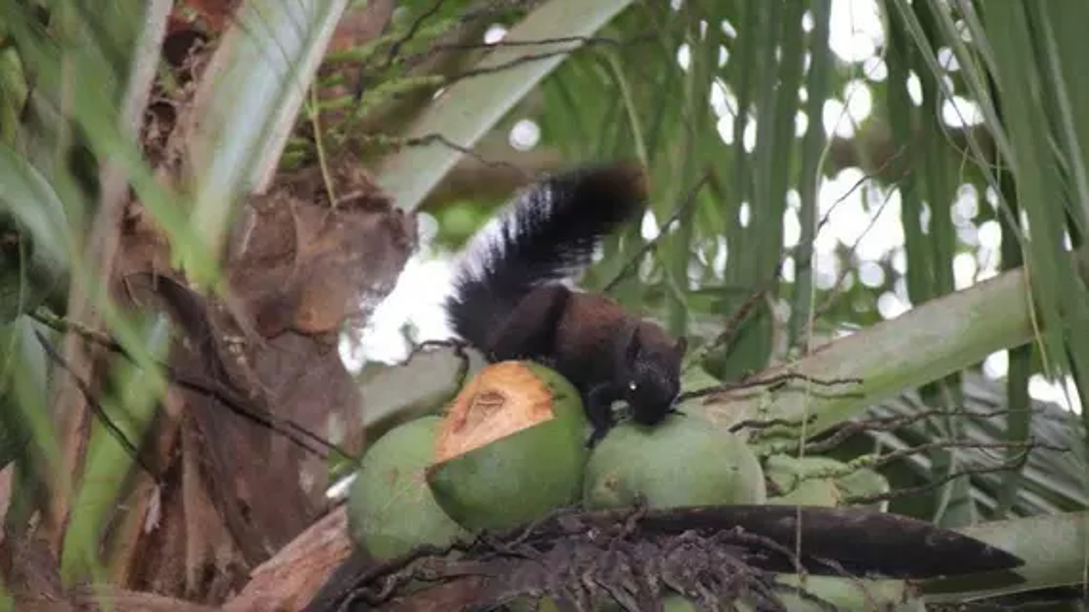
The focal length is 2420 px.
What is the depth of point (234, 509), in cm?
208.5
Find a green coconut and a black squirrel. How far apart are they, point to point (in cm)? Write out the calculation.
Green coconut: pixel (673, 467), depth ≈ 184.5 cm
Black squirrel: pixel (558, 314), depth ≈ 217.8 cm
Difference in the image plane ≈ 14.4 cm
Depth difference = 217.8 − 184.5 = 33.3 cm
Straight-line distance = √(difference in the image plane² + depth difference²) = √(14.4² + 33.3²) = 36.3 cm
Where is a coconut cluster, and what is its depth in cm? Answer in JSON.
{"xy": [555, 465], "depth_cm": 187.9}
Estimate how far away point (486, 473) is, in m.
1.855
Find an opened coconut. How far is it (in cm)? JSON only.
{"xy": [511, 448], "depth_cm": 185.5}
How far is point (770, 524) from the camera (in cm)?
181.1
